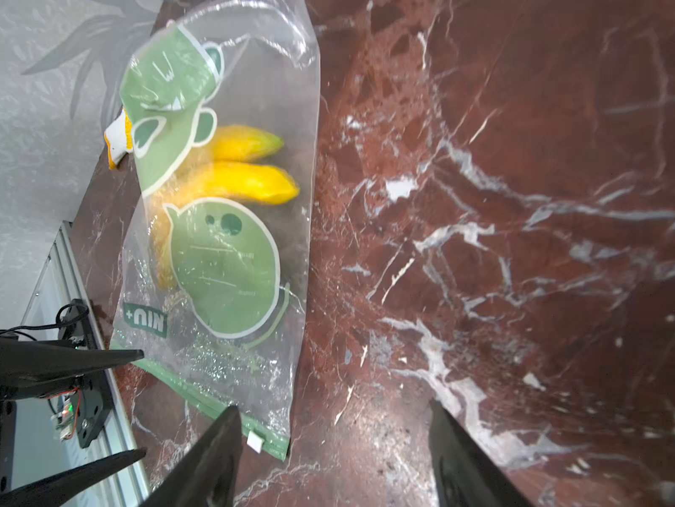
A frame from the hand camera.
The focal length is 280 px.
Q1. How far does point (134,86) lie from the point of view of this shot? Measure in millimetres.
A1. 282mm

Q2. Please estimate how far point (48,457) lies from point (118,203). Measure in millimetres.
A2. 350mm

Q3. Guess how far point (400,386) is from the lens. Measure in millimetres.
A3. 163mm

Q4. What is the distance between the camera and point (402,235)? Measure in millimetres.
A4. 178mm

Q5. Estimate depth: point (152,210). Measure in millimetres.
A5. 242mm

